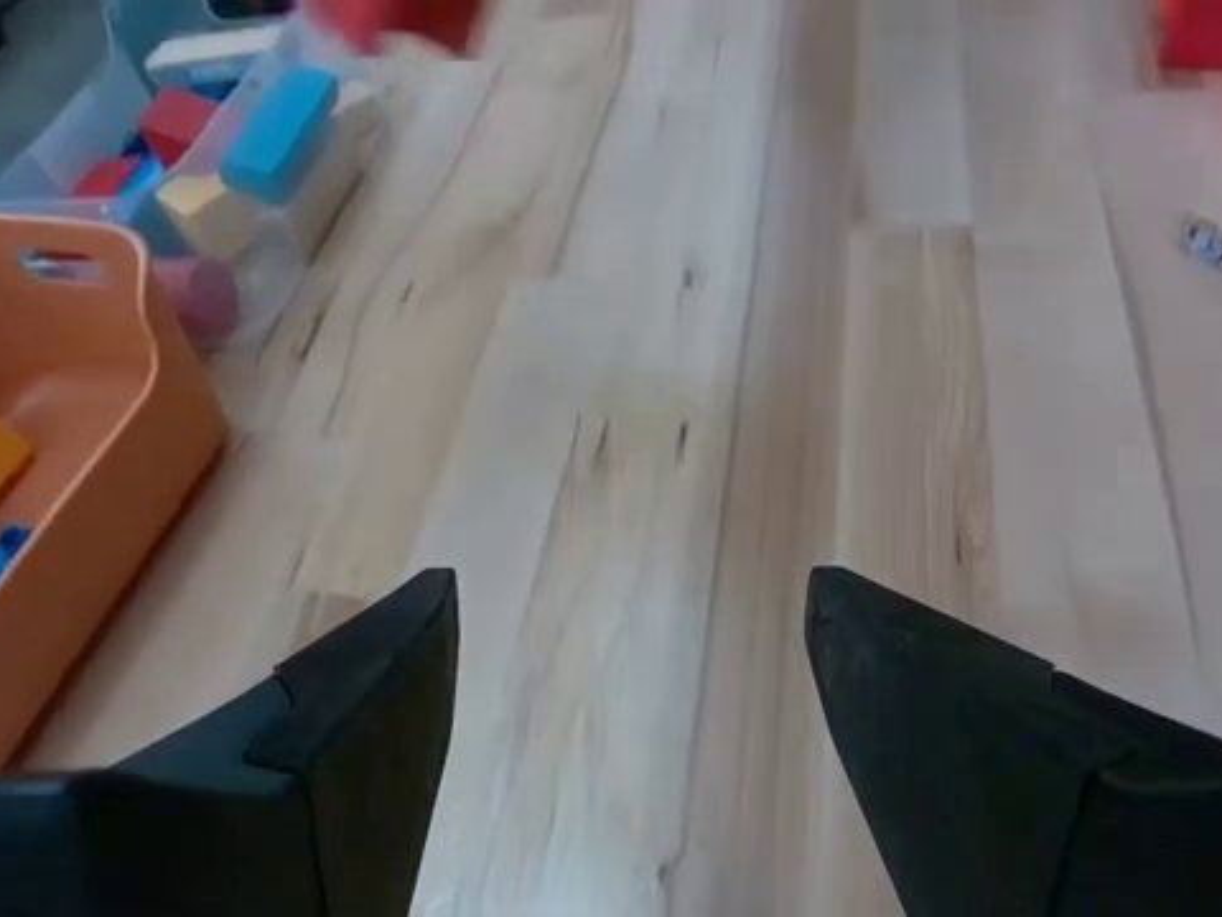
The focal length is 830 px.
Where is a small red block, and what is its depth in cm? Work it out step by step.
Location: (176, 115)
Opposite edges: (154, 151), (194, 92)
Size in the image = sqrt((194 - 154)^2 + (151 - 92)^2) = 71 px
True size: about 3.4 cm
Distance from the camera = focal length * true size / size in the image = 830 * 3.4 / 71 = 39.7 cm
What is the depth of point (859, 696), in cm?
9.1
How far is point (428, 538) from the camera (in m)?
0.27
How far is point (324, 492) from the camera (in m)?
0.29
